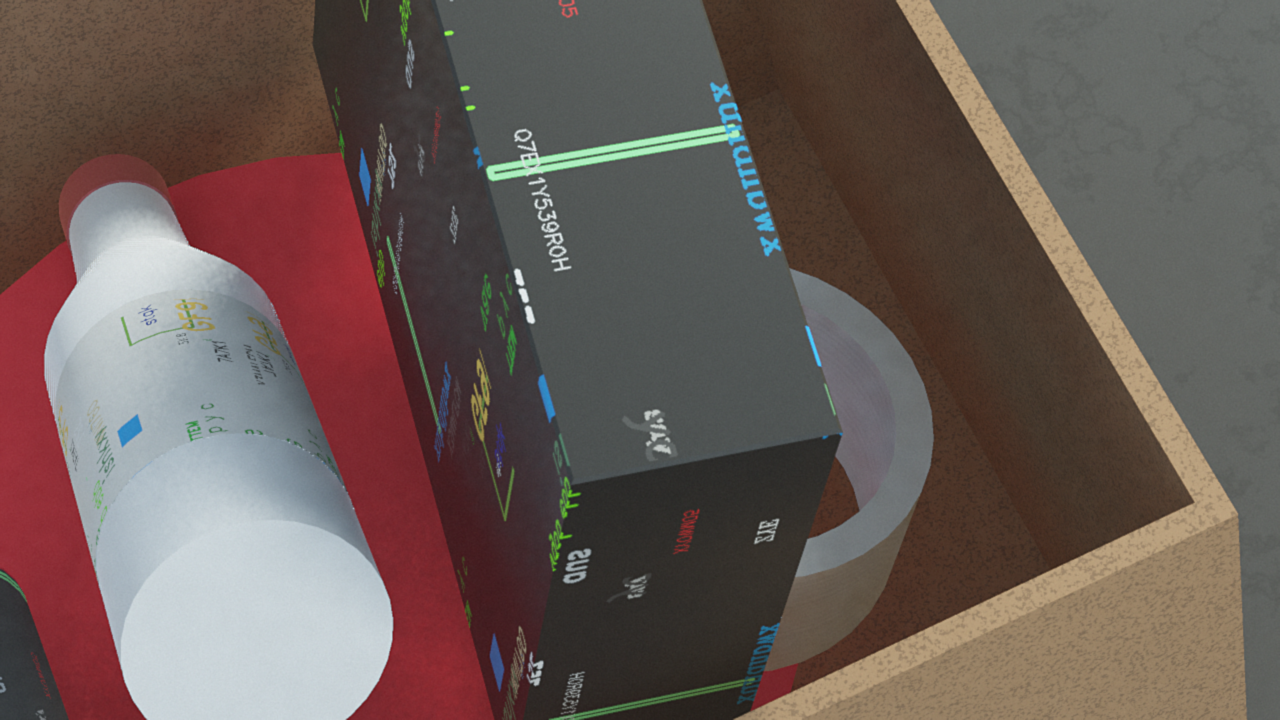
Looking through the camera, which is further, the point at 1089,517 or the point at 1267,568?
the point at 1267,568

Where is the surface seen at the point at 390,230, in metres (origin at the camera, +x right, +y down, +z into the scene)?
(-0.060, -0.031, 0.922)

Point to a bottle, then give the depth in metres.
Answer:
[203, 473], 0.840 metres

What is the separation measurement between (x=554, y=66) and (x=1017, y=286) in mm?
171

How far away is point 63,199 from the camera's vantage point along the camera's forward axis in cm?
102.2

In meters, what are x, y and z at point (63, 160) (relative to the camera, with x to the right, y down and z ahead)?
(-0.160, -0.055, 1.056)

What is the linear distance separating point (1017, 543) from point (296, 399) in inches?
10.79

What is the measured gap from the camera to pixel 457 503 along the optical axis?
2.950 ft

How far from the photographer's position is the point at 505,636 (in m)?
0.868

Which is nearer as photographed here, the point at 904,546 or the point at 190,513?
the point at 190,513

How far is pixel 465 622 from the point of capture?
39.83 inches

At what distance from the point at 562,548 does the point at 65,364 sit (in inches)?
7.18

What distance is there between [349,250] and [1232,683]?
0.279 metres

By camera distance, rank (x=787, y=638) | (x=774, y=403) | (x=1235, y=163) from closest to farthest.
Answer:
1. (x=774, y=403)
2. (x=787, y=638)
3. (x=1235, y=163)

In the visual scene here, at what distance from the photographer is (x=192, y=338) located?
89.6 centimetres

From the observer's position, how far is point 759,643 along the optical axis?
86.4 centimetres

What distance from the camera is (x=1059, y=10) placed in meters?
1.174

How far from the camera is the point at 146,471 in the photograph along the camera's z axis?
0.851 metres
